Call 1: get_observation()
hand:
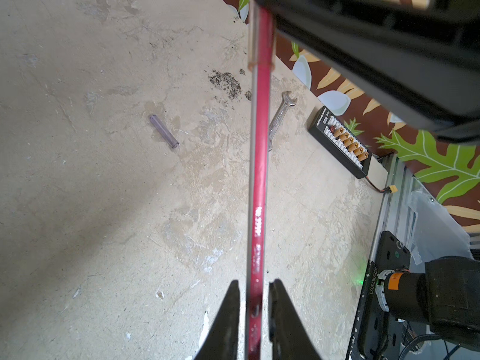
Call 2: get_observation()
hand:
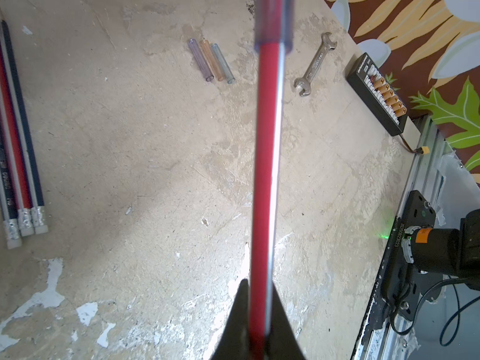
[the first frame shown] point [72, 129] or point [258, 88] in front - point [258, 88]
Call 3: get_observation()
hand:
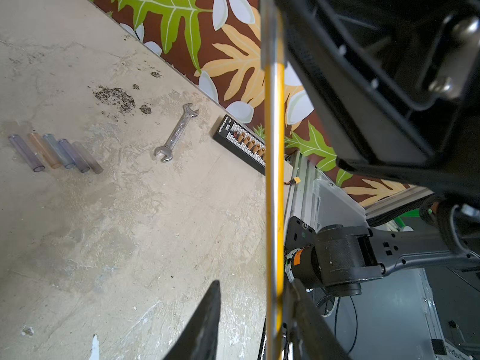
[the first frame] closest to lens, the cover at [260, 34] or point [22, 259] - the cover at [260, 34]
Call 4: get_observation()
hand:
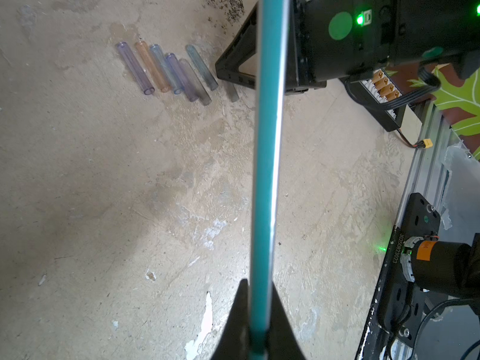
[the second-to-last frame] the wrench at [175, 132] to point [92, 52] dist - 0.187 metres
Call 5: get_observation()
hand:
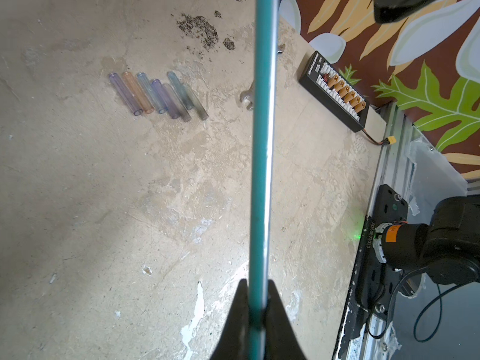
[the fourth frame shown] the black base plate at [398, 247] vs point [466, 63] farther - the black base plate at [398, 247]
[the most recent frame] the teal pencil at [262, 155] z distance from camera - 0.066 metres
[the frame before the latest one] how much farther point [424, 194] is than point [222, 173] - 0.110 metres
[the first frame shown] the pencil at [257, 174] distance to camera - 0.067 metres
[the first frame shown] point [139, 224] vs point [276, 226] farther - point [276, 226]
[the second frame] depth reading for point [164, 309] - 0.190 metres
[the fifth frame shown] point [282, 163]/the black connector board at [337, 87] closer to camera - point [282, 163]
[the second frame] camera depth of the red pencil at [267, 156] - 0.054 metres
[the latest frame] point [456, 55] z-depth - 0.317 metres
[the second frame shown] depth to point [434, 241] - 0.276 metres
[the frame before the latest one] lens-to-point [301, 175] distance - 0.247 metres
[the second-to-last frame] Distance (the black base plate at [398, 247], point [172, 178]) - 0.323 metres
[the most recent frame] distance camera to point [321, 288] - 0.269 metres
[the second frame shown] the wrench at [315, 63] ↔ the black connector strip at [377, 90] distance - 0.131 metres
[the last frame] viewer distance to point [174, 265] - 0.216 metres
